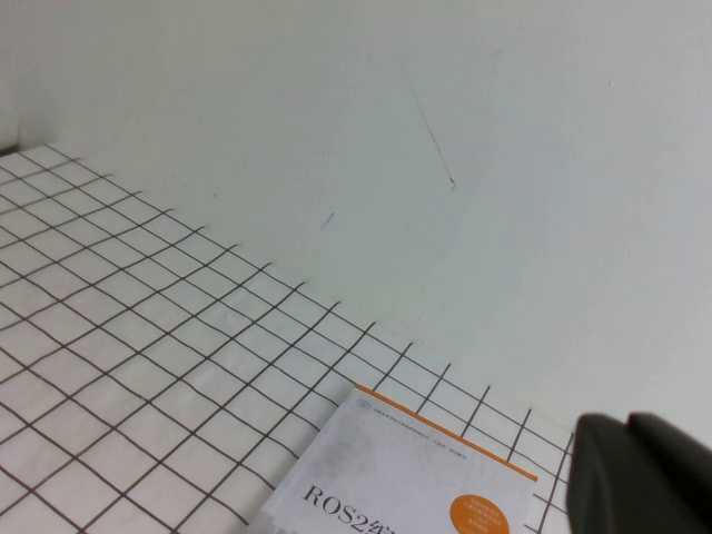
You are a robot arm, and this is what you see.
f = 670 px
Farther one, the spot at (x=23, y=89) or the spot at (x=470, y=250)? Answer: The farther one is the spot at (x=23, y=89).
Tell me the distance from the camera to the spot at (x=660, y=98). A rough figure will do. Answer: That's 55 cm.
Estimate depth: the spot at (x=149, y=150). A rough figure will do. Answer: About 82 cm from the camera.
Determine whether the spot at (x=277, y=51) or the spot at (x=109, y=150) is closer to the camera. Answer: The nearer one is the spot at (x=277, y=51).
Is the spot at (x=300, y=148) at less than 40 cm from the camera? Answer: no
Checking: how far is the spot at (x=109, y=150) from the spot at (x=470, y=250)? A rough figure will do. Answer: approx 47 cm
